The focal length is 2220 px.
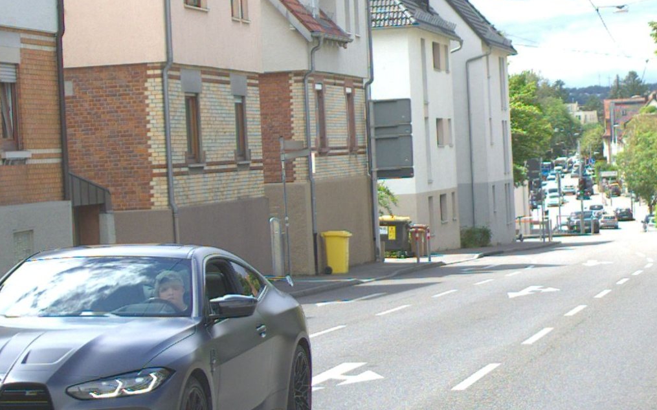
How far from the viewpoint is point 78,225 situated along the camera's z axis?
3507cm

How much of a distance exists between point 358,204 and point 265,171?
1084cm

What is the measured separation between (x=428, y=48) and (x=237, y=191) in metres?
31.6

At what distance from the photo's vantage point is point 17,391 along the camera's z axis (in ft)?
39.9

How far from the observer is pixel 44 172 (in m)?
33.7

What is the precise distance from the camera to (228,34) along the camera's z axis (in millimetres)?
45365

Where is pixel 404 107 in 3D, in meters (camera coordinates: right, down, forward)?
(2.17, -2.76, 63.48)

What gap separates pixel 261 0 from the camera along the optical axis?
160 feet

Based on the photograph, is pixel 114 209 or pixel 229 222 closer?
pixel 114 209

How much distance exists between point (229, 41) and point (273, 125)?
4619 mm

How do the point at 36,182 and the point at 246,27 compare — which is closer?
the point at 36,182

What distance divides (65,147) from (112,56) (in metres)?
7.58

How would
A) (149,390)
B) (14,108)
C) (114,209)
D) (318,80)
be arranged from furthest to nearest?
(318,80) → (114,209) → (14,108) → (149,390)

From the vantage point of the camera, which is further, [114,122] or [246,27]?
[246,27]

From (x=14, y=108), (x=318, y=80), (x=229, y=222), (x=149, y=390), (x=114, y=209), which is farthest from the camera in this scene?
(x=318, y=80)

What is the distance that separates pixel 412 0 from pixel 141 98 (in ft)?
117

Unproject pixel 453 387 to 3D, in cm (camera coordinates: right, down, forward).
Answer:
(112, 162, 1985)

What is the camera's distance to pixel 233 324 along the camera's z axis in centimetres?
1367

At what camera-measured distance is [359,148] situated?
59693mm

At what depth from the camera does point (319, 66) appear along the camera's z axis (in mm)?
55038

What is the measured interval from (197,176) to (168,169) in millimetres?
809

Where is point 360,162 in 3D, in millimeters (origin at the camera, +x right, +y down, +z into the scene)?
(874, -1136, 59883)

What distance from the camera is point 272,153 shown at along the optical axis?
4935cm
